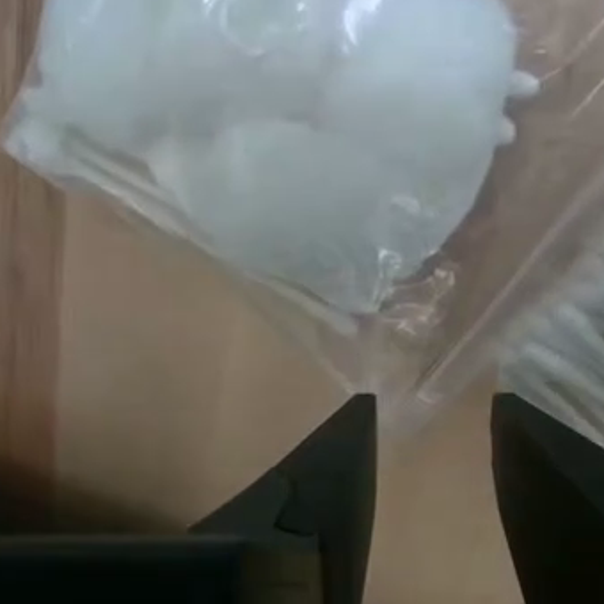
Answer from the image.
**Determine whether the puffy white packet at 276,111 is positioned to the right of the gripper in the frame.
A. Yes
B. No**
B.

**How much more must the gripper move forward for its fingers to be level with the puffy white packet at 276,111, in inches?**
0.7 inches

